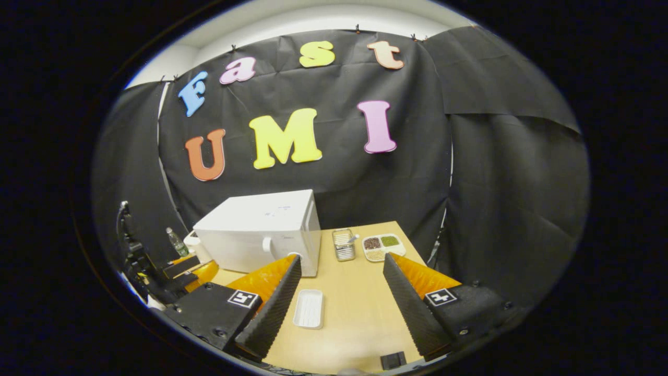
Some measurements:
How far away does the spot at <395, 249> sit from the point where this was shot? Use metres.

About 0.602 m

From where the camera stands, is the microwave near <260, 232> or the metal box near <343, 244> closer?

The microwave

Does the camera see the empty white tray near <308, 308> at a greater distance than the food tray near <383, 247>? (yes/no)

No

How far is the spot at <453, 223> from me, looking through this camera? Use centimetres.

About 87.8 cm

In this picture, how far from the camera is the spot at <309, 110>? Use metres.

About 0.756 m

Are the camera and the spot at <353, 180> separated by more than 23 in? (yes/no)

Yes

